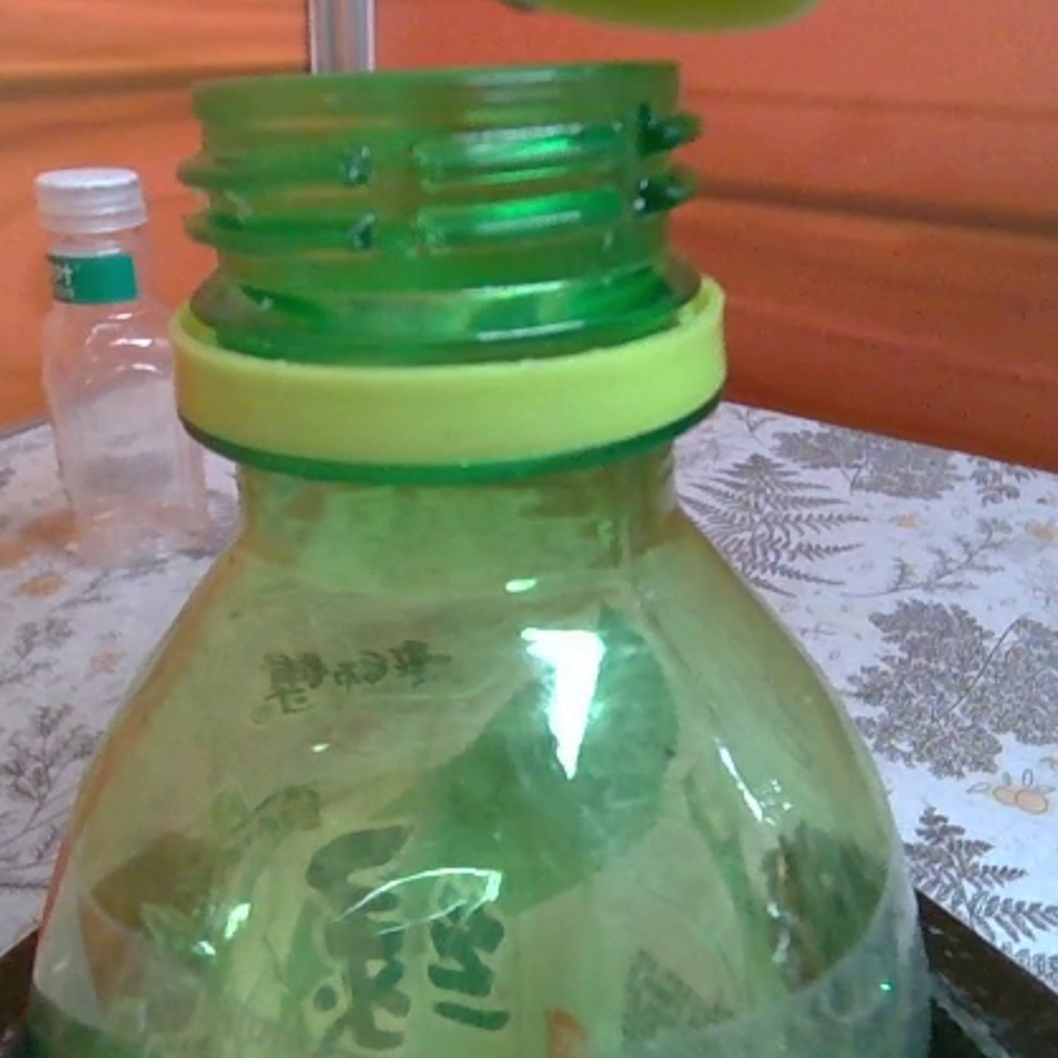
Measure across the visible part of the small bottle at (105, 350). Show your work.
Physical size: about 16.4 cm
Edge pixels: (66, 170), (151, 559)
Apparent size = sqrt((151 - 66)^2 + (559 - 170)^2) = 398 px
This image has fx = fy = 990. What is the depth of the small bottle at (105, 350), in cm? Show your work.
Distance = focal length * physical size / apparent size = 990 * 16.4 / 398 = 40.8 cm
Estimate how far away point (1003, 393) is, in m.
0.60
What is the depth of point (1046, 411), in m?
0.59
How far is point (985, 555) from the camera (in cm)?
46.6
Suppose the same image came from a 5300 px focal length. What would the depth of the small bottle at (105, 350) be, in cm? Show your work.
Distance = focal length * physical size / apparent size = 5300 * 16.4 / 398 = 218.4 cm
